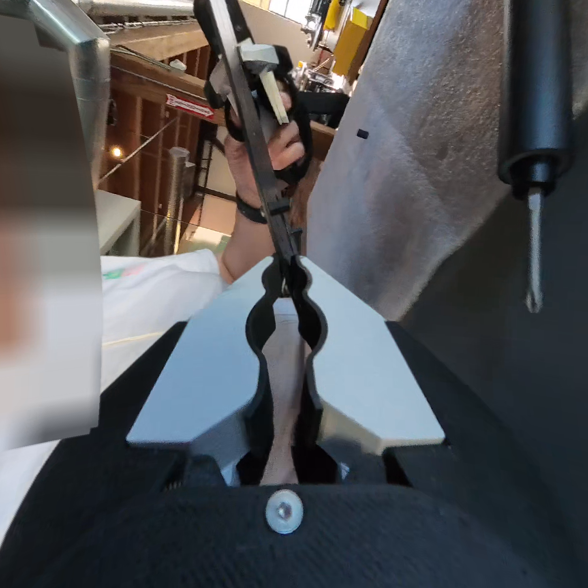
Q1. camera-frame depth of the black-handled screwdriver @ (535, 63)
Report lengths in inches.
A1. Depth: 3.5 inches.

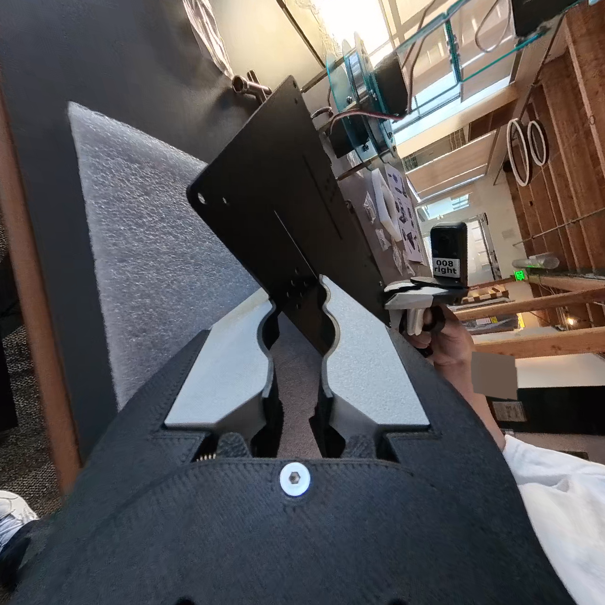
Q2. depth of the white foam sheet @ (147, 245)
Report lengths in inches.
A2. Depth: 4.1 inches.

